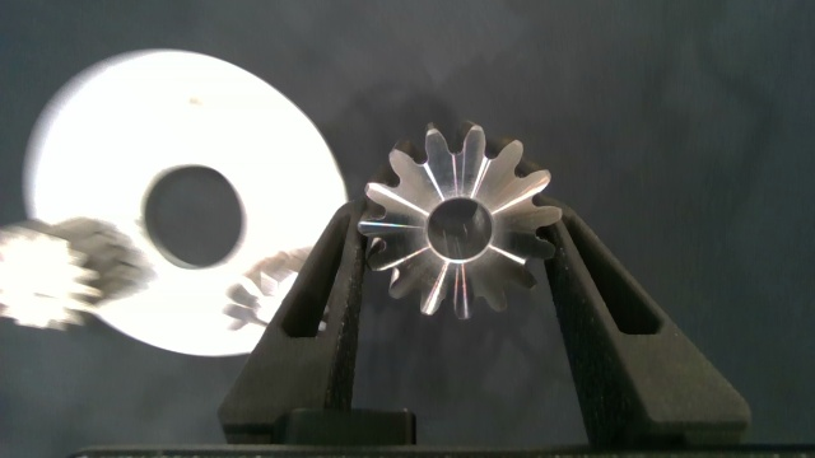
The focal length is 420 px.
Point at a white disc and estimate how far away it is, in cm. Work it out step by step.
Location: (162, 110)
Opposite edges: (44, 113), (269, 255)
Apparent size = √((269 - 44)² + (255 - 113)²) = 266 px
True size ≈ 11.7 cm
Distance from the camera = focal length · true size / apparent size = 420 · 11.7 / 266 = 18.5 cm
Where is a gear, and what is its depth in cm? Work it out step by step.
Location: (453, 252)
Opposite edges: (444, 298), (478, 127)
Apparent size = √((478 - 444)² + (298 - 127)²) = 174 px
True size ≈ 4.3 cm
Distance from the camera = focal length · true size / apparent size = 420 · 4.3 / 174 = 10.4 cm
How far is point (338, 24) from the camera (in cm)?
17.5
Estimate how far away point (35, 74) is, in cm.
17.8
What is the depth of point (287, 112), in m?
0.177
